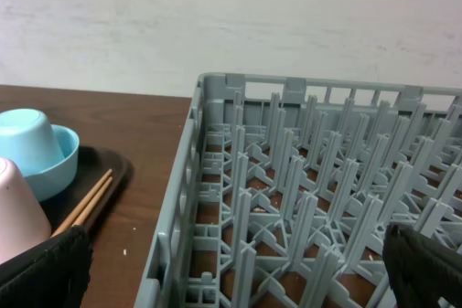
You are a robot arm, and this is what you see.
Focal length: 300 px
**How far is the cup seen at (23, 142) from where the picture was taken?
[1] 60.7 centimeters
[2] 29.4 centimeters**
2

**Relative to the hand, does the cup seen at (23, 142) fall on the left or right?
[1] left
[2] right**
1

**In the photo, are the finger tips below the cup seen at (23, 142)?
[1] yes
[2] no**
1

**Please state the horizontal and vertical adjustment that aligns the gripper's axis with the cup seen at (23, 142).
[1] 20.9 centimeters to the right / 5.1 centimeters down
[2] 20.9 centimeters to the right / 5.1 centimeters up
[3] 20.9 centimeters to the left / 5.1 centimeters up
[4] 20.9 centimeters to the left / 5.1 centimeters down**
4

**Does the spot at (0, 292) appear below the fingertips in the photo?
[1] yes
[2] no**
1

